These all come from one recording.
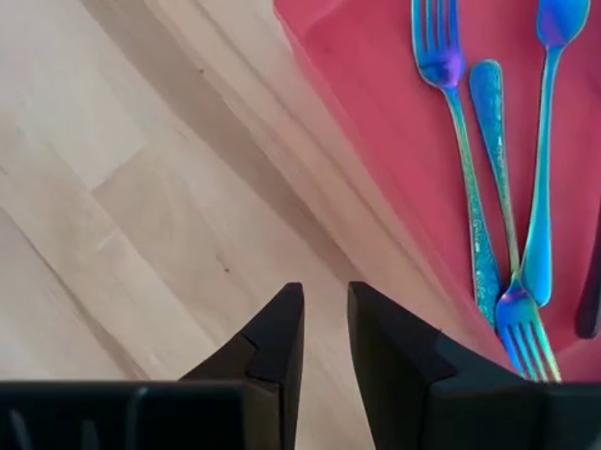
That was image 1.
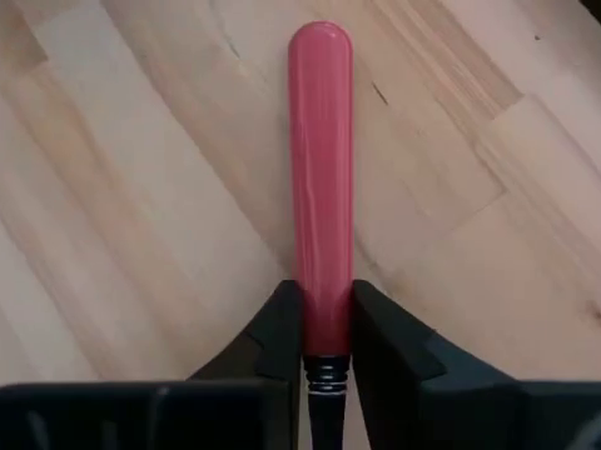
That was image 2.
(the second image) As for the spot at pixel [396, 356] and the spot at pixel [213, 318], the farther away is the spot at pixel [213, 318].
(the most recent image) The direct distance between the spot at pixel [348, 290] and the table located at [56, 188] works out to 9 centimeters.
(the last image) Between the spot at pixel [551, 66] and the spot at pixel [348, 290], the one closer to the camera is the spot at pixel [348, 290].
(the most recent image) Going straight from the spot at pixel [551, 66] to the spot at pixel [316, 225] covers 9 centimeters.
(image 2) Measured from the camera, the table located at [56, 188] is 11 centimeters away.
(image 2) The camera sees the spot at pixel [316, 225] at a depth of 10 centimeters.
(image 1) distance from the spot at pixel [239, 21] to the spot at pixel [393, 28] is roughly 8 centimeters
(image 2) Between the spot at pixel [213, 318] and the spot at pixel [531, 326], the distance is 9 centimeters.
